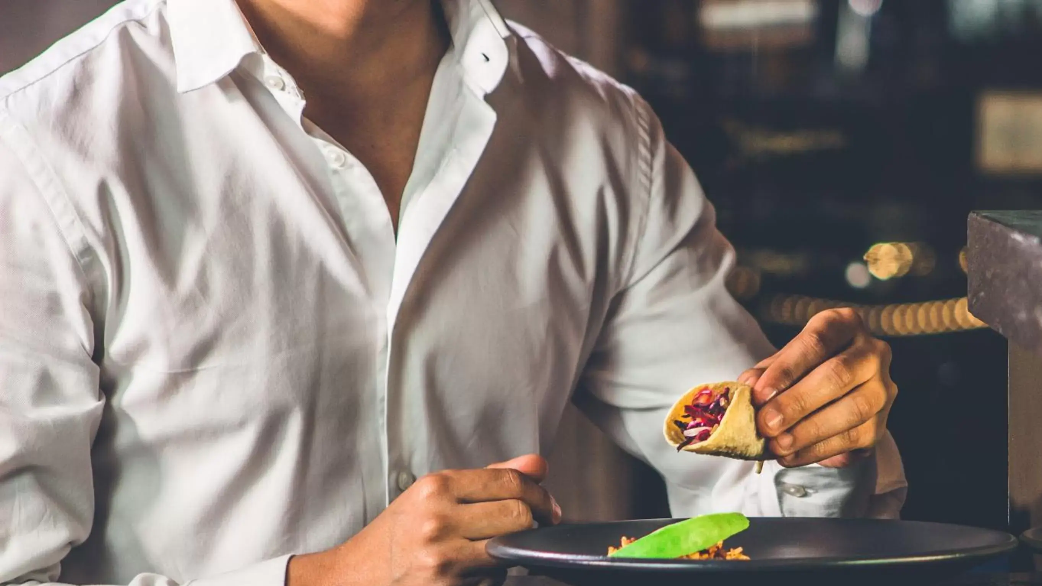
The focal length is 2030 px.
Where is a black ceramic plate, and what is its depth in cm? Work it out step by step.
Location: (771, 564)
Edge pixels: (495, 555), (1014, 546)
Size in the image = √((1014 − 495)² + (555 − 546)²) = 519 px
Real size ≈ 24.9 cm
Distance = focal length × real size ÷ size in the image = 2030 × 24.9 ÷ 519 = 97.4 cm
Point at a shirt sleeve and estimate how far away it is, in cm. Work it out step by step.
Location: (695, 351)
Edge pixels: (637, 100), (781, 512)
Size in the image = √((781 − 637)² + (512 − 100)²) = 436 px
Real size ≈ 31.1 cm
Distance = focal length × real size ÷ size in the image = 2030 × 31.1 ÷ 436 = 144.8 cm
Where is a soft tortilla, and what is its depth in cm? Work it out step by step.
Location: (728, 429)
Edge pixels: (667, 417), (764, 439)
Size in the image = √((764 − 667)² + (439 − 417)²) = 99 px
Real size ≈ 5.5 cm
Distance = focal length × real size ÷ size in the image = 2030 × 5.5 ÷ 99 = 112.8 cm
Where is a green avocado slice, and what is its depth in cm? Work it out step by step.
Location: (685, 536)
Edge pixels: (609, 556), (748, 519)
Size in the image = √((748 − 609)² + (556 − 519)²) = 144 px
Real size ≈ 7.2 cm
Distance = focal length × real size ÷ size in the image = 2030 × 7.2 ÷ 144 = 101.5 cm
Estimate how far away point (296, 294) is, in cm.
124.7
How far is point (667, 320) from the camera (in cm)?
143.7
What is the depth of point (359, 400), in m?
1.28
